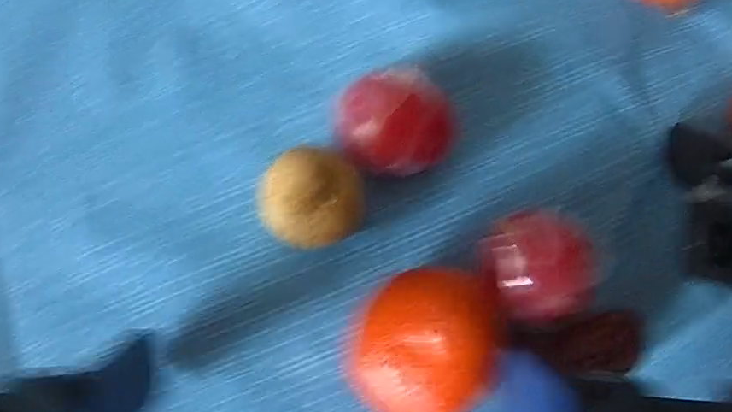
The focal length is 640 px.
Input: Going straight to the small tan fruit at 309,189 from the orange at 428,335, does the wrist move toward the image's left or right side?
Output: left
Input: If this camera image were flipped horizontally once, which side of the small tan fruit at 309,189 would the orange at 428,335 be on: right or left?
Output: left
